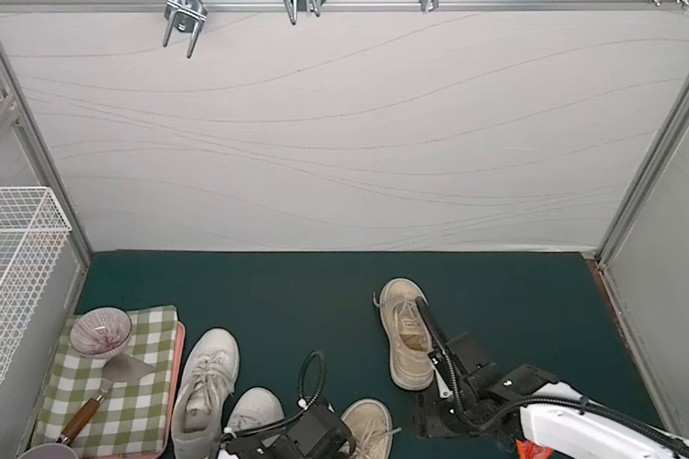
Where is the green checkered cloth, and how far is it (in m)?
(134, 416), 0.973 m
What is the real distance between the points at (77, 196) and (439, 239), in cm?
78.8
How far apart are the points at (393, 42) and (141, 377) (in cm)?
74.2
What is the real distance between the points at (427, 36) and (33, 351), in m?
0.92
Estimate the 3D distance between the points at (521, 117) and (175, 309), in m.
0.77
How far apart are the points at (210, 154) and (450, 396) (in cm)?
64.9
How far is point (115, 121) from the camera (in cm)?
100.5
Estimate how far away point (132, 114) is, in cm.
99.8
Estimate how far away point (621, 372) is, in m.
1.07
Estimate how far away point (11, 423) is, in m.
0.97
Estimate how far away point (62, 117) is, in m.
0.99
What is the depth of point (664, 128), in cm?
101.3
